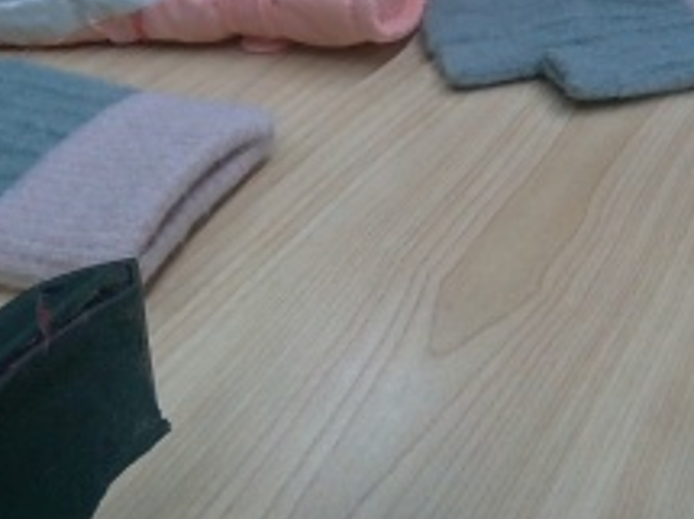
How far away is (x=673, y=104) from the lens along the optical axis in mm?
228

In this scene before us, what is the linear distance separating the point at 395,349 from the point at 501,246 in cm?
4.5

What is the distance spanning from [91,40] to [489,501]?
0.25 metres

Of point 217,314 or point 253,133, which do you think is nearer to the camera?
point 217,314

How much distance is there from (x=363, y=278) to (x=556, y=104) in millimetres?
104

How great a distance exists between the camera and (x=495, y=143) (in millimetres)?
220

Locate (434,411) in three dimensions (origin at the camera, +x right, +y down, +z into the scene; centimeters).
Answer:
(1.9, 3.2, 14.7)

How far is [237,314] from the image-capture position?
0.575ft

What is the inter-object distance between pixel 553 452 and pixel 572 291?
1.85 inches

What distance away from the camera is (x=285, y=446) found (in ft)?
0.48

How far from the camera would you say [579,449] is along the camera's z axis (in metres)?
0.14

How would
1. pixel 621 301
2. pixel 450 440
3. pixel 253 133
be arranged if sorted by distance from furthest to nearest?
pixel 253 133 → pixel 621 301 → pixel 450 440

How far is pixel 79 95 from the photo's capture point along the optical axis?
0.810ft

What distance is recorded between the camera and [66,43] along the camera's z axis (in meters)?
0.30

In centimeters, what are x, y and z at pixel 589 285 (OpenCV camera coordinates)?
(6.1, 0.7, 16.9)

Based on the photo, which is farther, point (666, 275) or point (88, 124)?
point (88, 124)

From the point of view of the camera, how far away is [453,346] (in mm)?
160

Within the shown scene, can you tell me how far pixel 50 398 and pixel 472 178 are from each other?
0.15 metres

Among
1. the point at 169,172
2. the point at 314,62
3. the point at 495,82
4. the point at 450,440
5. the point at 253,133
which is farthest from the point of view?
the point at 314,62

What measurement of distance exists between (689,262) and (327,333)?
0.307 ft

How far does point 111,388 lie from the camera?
85 mm

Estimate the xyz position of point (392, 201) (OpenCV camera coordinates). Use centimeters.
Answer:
(1.4, -1.7, 20.3)

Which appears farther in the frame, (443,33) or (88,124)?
(443,33)
